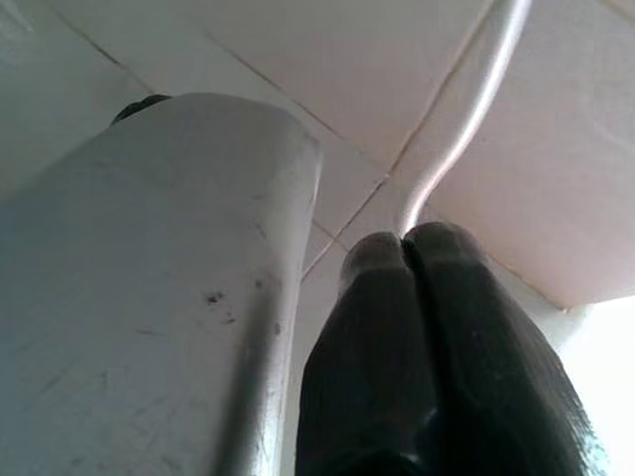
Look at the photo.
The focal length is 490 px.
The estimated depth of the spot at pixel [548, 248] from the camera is 44.9cm.
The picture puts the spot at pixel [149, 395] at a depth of 7.5cm.
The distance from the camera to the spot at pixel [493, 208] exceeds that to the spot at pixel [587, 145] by 14.1cm.
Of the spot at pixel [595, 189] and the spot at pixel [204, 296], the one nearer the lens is the spot at pixel [204, 296].
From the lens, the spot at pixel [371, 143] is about 47.7cm away.
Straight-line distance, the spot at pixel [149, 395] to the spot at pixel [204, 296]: 2.4cm.
